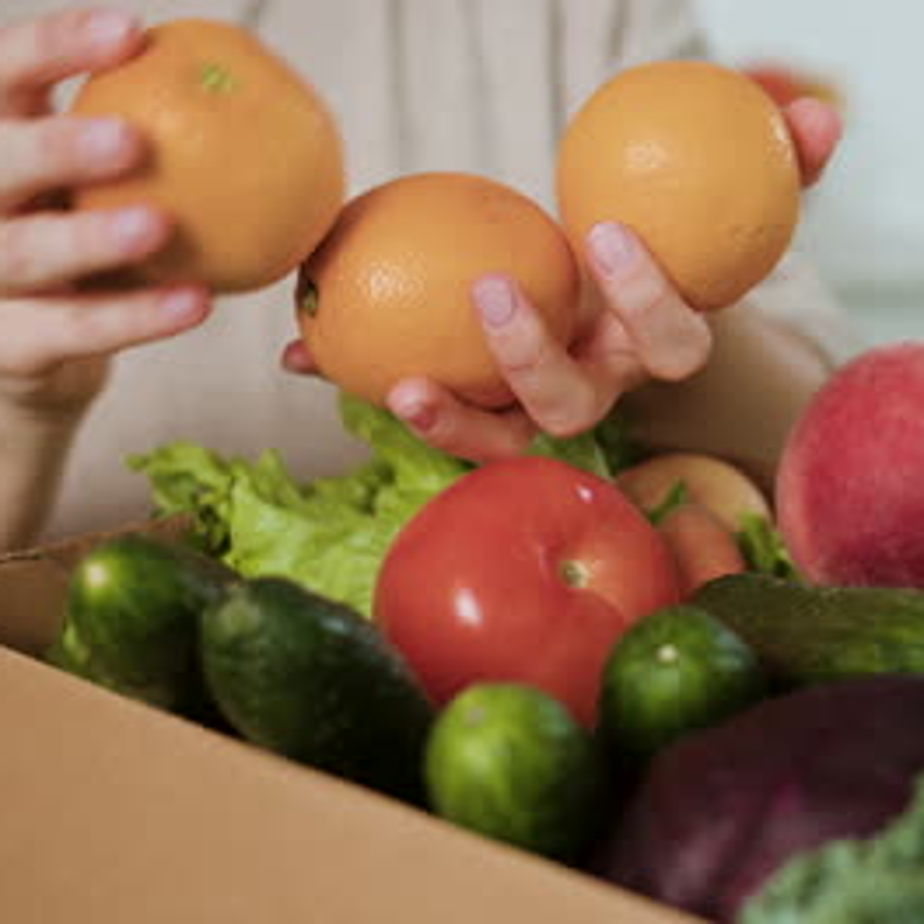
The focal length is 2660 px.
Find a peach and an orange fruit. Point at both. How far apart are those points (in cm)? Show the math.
Peach: pixel (911, 467), depth ~ 72.7 cm
Orange fruit: pixel (428, 285), depth ~ 67.6 cm
Gap across the image ~ 13.4 cm
Depth gap = 72.7 - 67.6 = 5.1 cm
Straight-line distance = sqrt(gap across the image**2 + depth gap**2) = sqrt(13.4**2 + 5.1**2) = 14.3 cm
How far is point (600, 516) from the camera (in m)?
0.661
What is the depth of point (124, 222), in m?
0.633
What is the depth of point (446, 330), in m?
0.685
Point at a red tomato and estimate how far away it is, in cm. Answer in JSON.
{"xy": [523, 582], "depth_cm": 63.2}
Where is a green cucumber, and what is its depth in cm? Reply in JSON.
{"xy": [845, 631], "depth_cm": 61.4}
